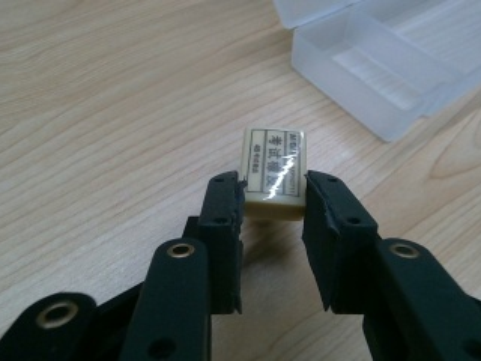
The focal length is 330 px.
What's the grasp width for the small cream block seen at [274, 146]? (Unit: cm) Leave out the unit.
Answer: 1.9
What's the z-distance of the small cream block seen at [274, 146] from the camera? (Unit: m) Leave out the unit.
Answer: 0.106
